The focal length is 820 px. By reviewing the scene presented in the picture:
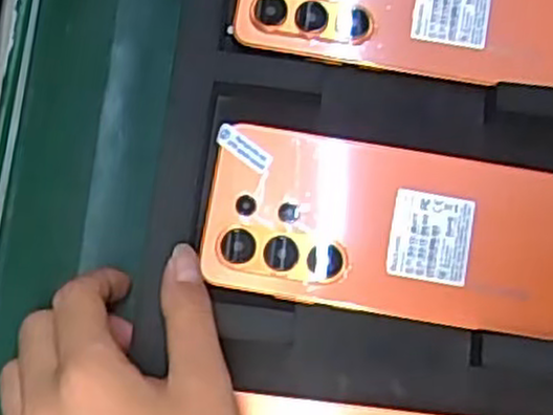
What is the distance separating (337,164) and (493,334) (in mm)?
105

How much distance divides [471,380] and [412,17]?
0.174 metres

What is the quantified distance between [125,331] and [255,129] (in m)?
0.111

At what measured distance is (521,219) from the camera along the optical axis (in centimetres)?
38.0

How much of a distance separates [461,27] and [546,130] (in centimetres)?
6.4

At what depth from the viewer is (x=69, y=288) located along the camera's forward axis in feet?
1.120

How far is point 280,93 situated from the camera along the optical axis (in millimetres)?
388

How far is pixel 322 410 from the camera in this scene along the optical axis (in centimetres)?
36.1

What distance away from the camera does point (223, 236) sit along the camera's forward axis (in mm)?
377

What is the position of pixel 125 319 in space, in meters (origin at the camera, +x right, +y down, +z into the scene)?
(-0.070, 0.052, 0.382)

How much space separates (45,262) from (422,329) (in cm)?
18.0

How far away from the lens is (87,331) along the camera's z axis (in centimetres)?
32.2

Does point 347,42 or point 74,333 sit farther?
point 347,42

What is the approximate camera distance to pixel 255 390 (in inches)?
14.39

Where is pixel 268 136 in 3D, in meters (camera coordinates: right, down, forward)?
(-0.004, -0.033, 0.387)

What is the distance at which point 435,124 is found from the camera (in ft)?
1.306

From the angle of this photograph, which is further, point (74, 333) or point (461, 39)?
point (461, 39)

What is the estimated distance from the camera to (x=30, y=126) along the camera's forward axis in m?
0.406

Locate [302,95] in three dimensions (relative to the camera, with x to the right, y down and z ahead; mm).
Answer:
(12, -53, 390)
